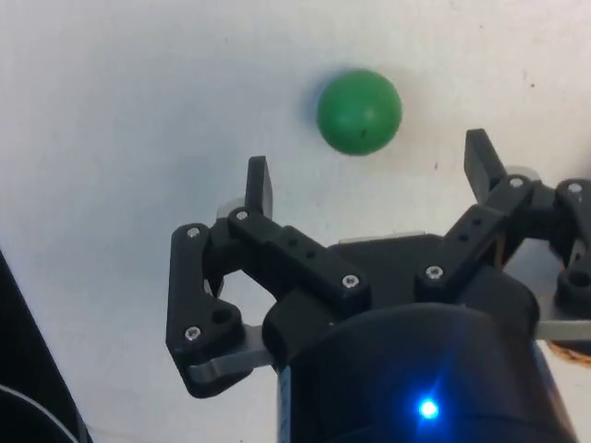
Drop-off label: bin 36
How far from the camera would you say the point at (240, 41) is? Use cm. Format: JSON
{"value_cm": 29.6}
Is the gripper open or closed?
Open
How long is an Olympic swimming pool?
50 metres
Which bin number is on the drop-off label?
Bin 36
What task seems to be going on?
Picking up a green ball
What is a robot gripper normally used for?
It is used to grasp and move objects.
